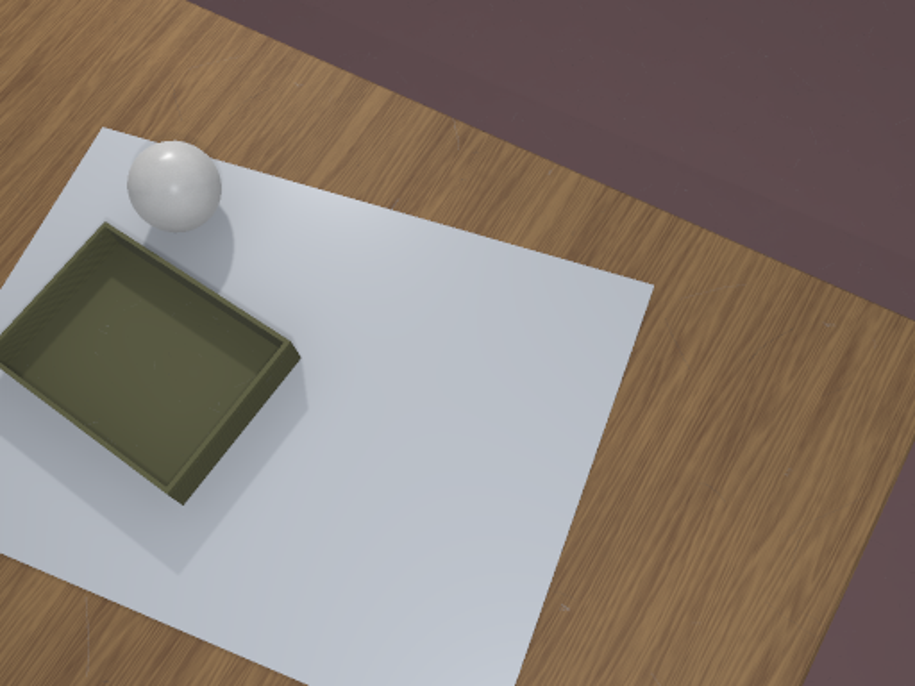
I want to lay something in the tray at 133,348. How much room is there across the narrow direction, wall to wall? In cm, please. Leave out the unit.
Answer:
10.3
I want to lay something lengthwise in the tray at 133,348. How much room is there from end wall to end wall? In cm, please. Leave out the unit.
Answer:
14.8
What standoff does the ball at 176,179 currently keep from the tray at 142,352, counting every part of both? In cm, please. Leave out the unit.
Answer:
1.3
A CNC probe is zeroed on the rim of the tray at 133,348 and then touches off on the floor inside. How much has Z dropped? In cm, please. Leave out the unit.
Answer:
2.2
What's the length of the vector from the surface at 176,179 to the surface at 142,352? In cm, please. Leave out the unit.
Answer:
10.7
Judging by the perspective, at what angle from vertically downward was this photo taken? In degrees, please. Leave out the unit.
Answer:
25
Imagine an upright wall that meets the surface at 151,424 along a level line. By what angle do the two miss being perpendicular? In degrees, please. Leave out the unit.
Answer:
0
